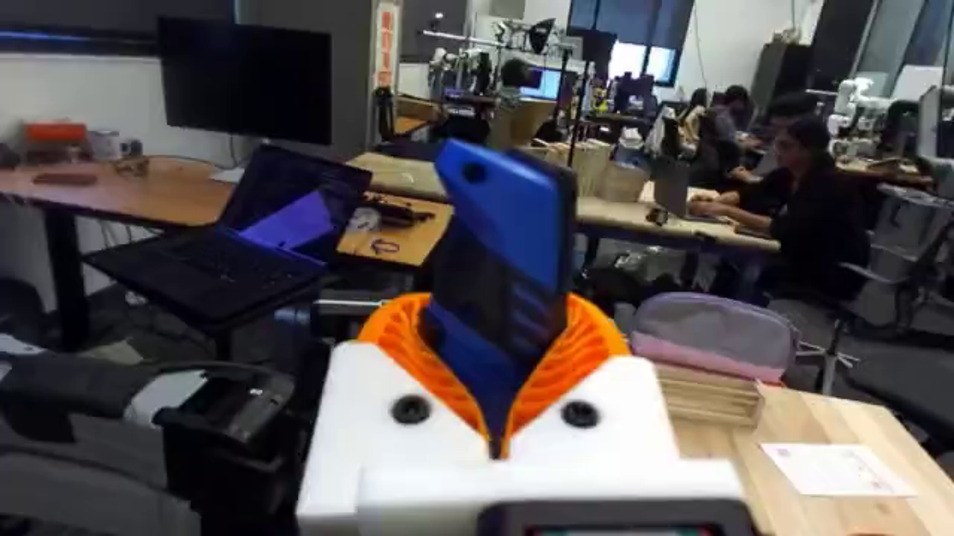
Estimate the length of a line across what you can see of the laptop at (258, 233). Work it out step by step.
Actual span ≈ 41.5 cm
Edges: (152, 300), (362, 169)
Span in pixels = √((362 - 152)² + (300 - 169)²) = 248 px
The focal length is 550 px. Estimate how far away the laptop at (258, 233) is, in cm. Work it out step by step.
Depth = focal length · actual span / span in pixels = 550 · 41.5 / 248 = 92.0 cm
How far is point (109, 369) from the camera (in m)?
0.352
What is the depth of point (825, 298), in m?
2.187
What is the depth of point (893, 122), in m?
3.732
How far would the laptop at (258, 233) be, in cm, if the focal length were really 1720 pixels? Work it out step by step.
Depth = focal length · actual span / span in pixels = 1720 · 41.5 / 248 = 287.8 cm
